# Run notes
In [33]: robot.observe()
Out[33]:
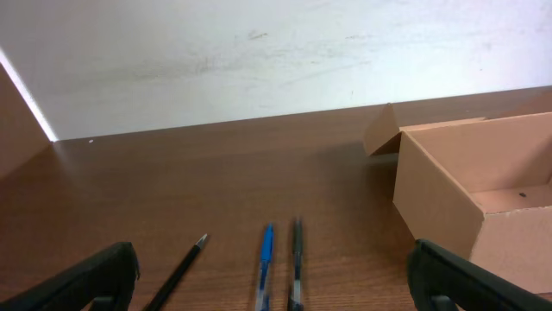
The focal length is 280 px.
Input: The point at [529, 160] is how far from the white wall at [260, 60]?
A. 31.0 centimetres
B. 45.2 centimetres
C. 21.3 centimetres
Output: B. 45.2 centimetres
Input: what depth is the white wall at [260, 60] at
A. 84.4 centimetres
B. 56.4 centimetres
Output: B. 56.4 centimetres
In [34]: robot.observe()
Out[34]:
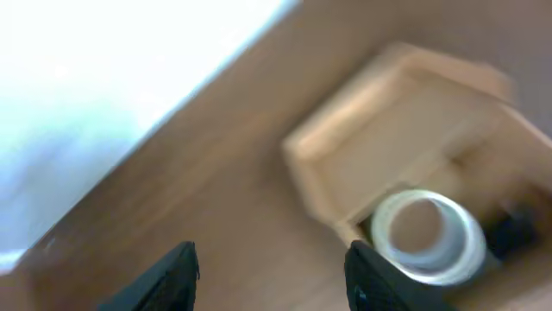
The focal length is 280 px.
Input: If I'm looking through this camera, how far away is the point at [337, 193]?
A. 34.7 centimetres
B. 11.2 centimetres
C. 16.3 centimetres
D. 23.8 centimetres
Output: A. 34.7 centimetres
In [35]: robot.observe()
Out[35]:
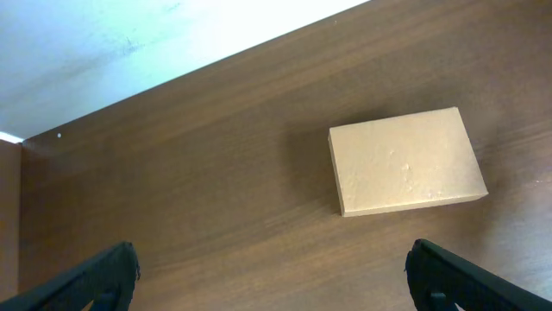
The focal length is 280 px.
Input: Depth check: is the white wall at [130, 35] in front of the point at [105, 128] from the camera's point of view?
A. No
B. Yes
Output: B. Yes
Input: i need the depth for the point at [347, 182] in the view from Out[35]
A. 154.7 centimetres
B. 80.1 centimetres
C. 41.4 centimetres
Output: C. 41.4 centimetres
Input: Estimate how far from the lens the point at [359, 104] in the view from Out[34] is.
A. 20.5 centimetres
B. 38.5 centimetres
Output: B. 38.5 centimetres
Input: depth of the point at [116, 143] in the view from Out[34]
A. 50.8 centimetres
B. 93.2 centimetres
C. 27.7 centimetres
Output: A. 50.8 centimetres
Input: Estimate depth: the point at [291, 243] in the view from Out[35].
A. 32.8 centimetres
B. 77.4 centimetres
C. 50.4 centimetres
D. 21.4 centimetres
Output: C. 50.4 centimetres
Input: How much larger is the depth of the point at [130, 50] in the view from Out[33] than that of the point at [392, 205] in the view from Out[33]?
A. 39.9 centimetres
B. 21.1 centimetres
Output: B. 21.1 centimetres
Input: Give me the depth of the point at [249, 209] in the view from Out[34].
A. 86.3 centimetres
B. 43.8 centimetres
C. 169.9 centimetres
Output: B. 43.8 centimetres
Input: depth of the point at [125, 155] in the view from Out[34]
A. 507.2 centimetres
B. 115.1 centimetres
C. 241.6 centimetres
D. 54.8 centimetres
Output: D. 54.8 centimetres
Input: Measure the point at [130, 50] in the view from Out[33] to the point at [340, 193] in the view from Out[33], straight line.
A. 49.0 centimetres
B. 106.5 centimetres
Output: A. 49.0 centimetres
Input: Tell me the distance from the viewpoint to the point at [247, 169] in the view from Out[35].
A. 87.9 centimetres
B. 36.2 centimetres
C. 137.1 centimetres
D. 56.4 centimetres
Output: D. 56.4 centimetres
